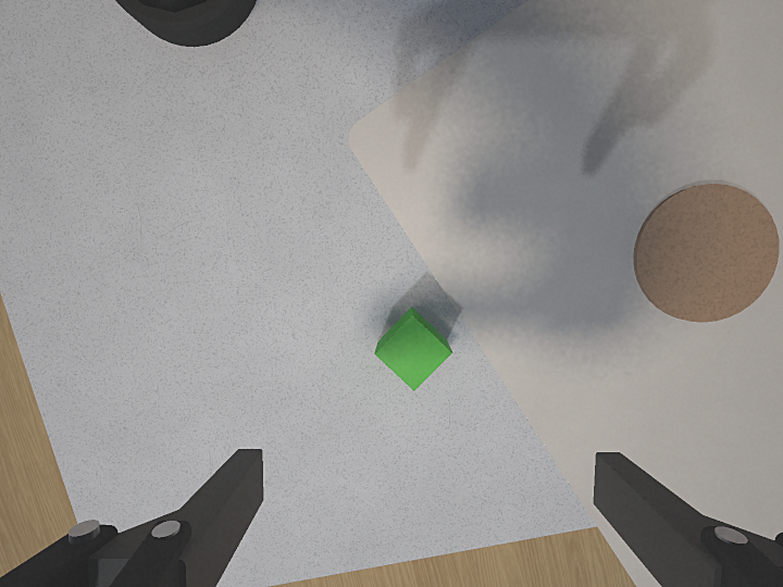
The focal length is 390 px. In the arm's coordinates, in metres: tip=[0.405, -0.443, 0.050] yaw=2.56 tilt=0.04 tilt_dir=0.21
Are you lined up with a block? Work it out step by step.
Block: at (412, 349)
Going straight down, the gripper lands at: (416, 357)
Gap right in the picture ≈ -0.002 m
Gap up in the picture ≈ 0.006 m
Picture right, in the arm's axes = (cos(yaw), sin(yaw)) = (cos(2.56), sin(2.56)) = (-0.836, 0.549)
Picture up, in the arm's axes = (-sin(yaw), cos(yaw)) = (-0.549, -0.836)
Move = gap right · picture right + gap up · picture up = -0.002 · (-0.836, 0.549) + 0.006 · (-0.549, -0.836) = (-0.002, -0.006) m
Target = tip + move = (0.405, -0.443) + (-0.002, -0.006) = (0.403, -0.449) m
Distance to move = √((-0.002)² + (-0.006)²) = 0.006 m
Lined up (within 0.02 m)? 0.006 < 0.02, so yes
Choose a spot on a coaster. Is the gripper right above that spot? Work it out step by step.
Coaster: at (706, 252)
Going straight down, the gripper lands at: (416, 357)
Gap right in the picture ≈ 0.180 m
Gap up in the picture ≈ 0.062 m
Picture right, in the arm's axes = (cos(yaw), sin(yaw)) = (cos(2.56), sin(2.56)) = (-0.836, 0.549)
Picture up, in the arm's axes = (-sin(yaw), cos(yaw)) = (-0.549, -0.836)
Move = gap right · picture right + gap up · picture up = 0.180 · (-0.836, 0.549) + 0.062 · (-0.549, -0.836) = (-0.185, 0.047) m
Target = tip + move = (0.405, -0.443) + (-0.185, 0.047) = (0.220, -0.396) m
Distance to move = √((-0.185)² + 0.047²) = 0.191 m
Lined up (within 0.02 m)? 0.191 ≥ 0.02, so no
